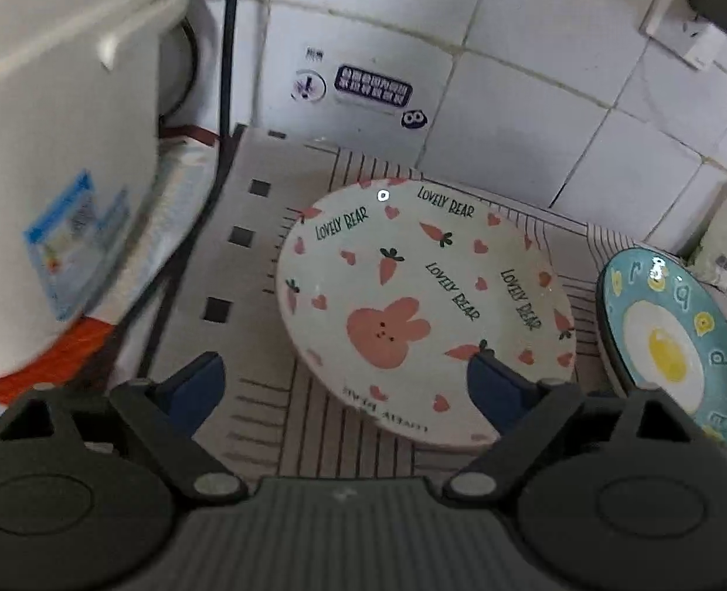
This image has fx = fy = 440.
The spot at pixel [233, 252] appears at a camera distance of 26.8 centimetres.
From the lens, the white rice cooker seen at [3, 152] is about 10.3 centimetres away.
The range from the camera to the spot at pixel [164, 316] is 23.2 centimetres.
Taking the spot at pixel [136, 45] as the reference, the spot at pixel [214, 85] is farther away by 16.4 centimetres.
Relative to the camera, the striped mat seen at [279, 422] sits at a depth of 21.8 centimetres.
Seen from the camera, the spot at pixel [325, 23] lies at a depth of 27.8 centimetres.
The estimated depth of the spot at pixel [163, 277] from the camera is 24.5 centimetres.
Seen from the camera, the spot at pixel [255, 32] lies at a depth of 28.2 centimetres.
